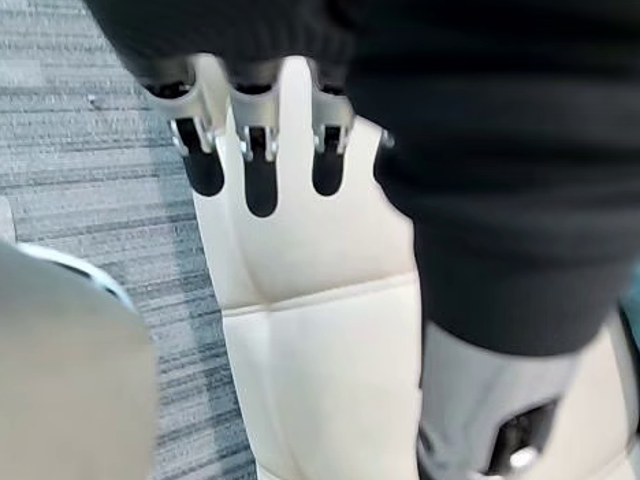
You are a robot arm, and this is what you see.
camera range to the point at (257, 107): 149 mm
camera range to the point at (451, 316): 62 mm
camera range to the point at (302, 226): 315 mm
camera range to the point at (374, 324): 300 mm
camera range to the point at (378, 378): 293 mm
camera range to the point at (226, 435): 572 mm
